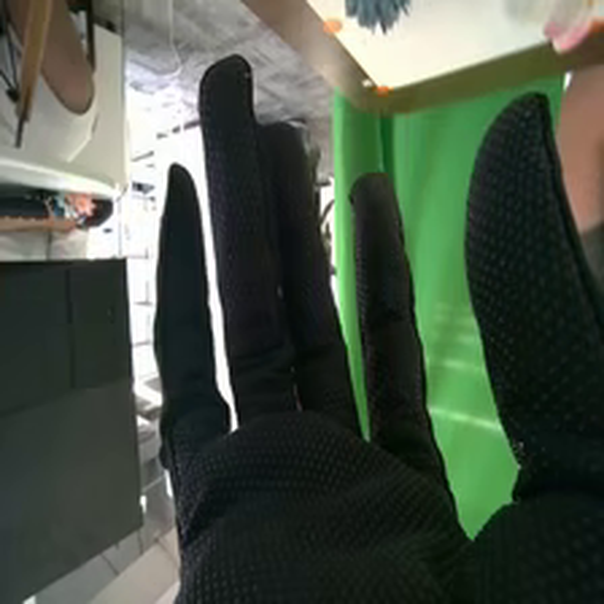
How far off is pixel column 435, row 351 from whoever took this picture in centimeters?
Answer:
116.6 centimetres
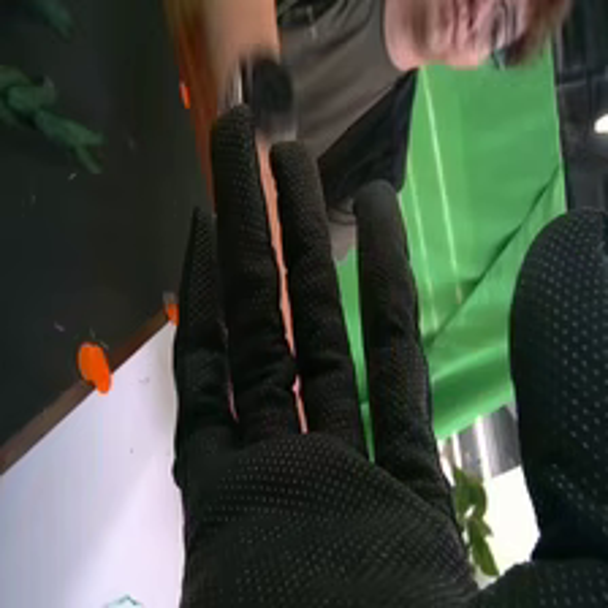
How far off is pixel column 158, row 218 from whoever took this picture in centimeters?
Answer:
28.1 centimetres
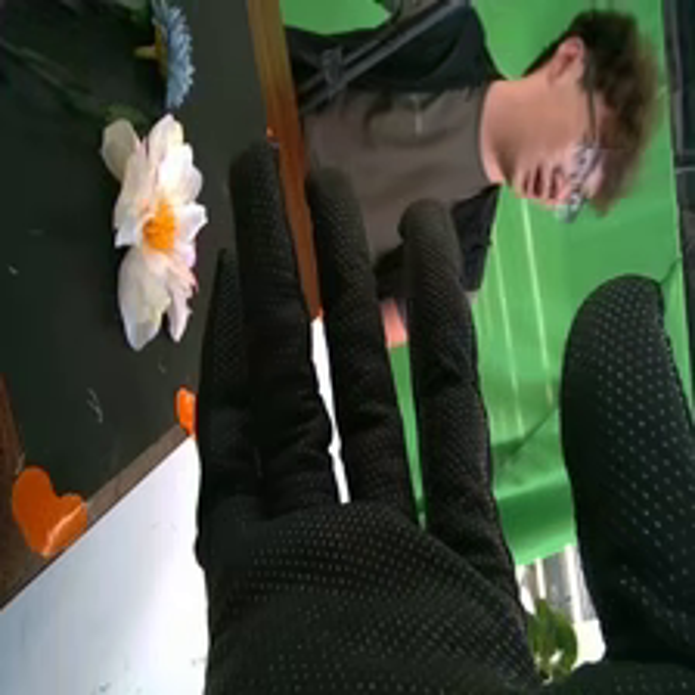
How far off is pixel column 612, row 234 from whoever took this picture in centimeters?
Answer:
134.2 centimetres
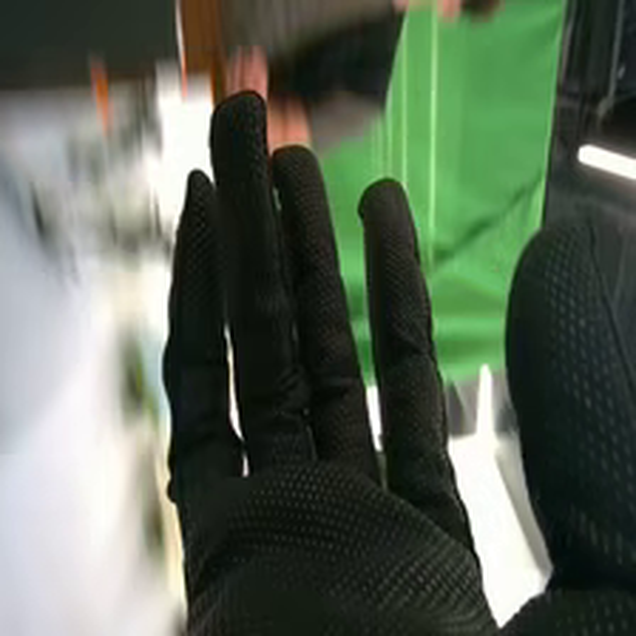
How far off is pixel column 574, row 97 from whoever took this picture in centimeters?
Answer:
265.2 centimetres
